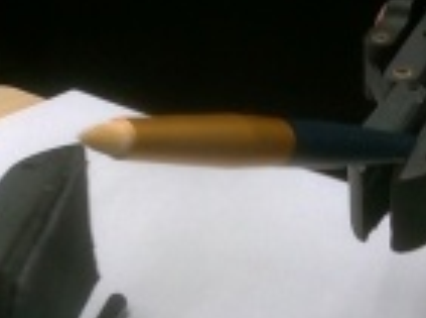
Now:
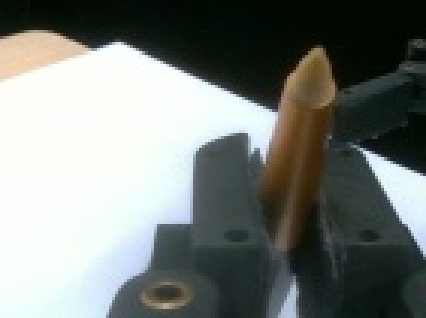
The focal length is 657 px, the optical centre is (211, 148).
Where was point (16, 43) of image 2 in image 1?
out of view
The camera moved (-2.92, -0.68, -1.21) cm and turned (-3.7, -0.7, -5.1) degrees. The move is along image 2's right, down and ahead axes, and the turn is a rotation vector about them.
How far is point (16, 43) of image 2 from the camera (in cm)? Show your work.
Match in image 1: out of view, so can't triangulate
Estimated depth ~ 66.7 cm
